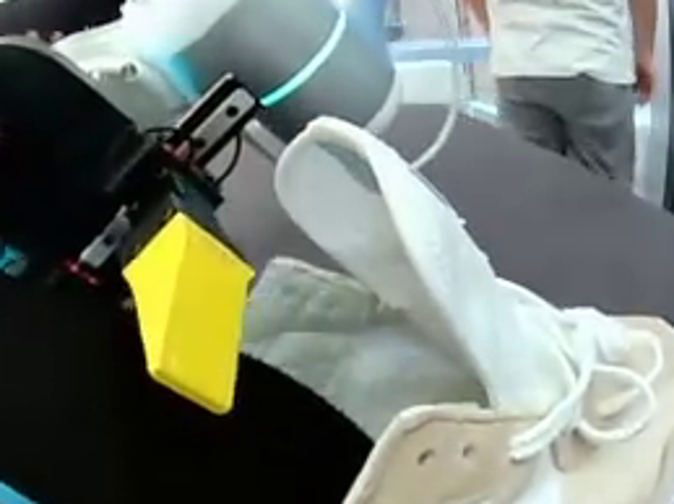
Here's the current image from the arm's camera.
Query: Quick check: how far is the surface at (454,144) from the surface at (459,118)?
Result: 17.4 cm
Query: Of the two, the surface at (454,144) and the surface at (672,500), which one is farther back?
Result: the surface at (454,144)
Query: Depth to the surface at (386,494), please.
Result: 10.9 cm
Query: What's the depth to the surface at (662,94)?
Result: 159.8 cm
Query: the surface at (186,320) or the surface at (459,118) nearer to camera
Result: the surface at (186,320)
